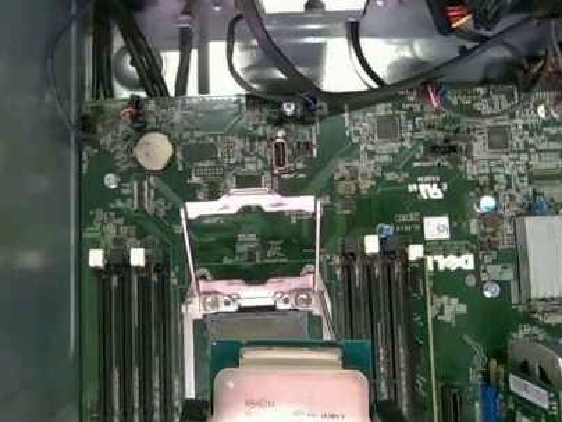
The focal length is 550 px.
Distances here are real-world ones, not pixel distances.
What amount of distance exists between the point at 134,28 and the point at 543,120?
228mm

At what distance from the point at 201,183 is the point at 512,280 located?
0.169m

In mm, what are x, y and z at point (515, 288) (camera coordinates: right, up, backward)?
(120, -40, -289)

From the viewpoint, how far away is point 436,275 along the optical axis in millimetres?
288

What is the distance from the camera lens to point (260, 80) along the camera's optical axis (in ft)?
1.000

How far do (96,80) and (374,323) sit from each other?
20.0 centimetres

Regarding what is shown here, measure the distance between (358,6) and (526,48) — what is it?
0.133 meters

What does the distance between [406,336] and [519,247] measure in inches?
2.91

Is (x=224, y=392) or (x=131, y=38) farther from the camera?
(x=131, y=38)

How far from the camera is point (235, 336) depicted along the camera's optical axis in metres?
0.280

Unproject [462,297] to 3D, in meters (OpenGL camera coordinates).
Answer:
(0.093, -0.044, -0.288)

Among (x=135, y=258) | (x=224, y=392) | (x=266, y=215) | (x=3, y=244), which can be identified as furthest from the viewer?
(x=266, y=215)

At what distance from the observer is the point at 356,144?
0.292 metres

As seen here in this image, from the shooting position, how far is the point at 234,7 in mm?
307

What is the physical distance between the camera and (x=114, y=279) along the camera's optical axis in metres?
0.279

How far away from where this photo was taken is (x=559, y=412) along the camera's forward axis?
8.54 inches

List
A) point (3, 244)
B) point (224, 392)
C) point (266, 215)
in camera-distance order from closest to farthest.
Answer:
point (224, 392)
point (3, 244)
point (266, 215)

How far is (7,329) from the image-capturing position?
20.4 cm

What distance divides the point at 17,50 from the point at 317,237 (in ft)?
0.532

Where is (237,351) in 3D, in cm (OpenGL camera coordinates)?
(-1.2, -3.9, -15.4)

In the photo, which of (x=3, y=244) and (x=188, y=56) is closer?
(x=3, y=244)

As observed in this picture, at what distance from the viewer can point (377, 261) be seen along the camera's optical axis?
28.1 centimetres

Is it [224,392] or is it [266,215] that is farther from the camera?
[266,215]
